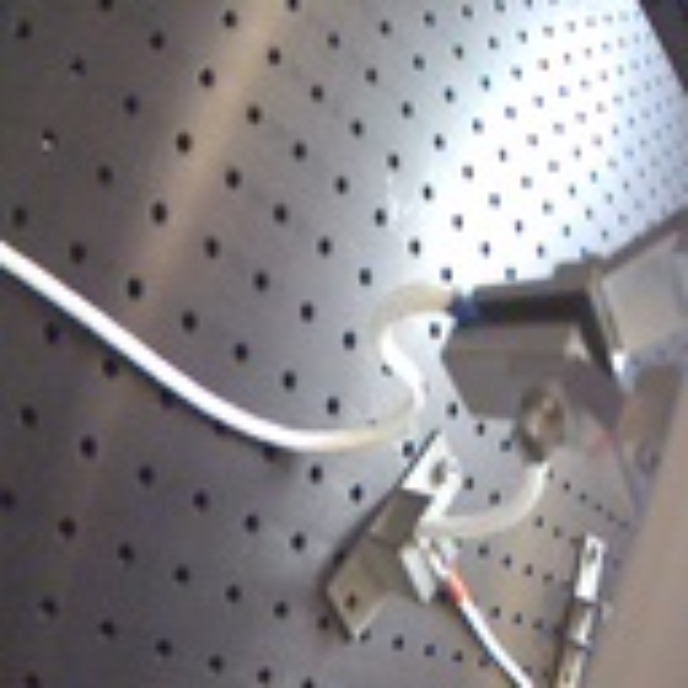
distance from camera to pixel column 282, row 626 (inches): 9.5
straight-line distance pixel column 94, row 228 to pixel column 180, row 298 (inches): 1.6
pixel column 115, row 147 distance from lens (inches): 7.9
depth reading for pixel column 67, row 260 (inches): 7.5
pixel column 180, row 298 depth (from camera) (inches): 8.5
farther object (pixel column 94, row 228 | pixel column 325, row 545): pixel column 325, row 545
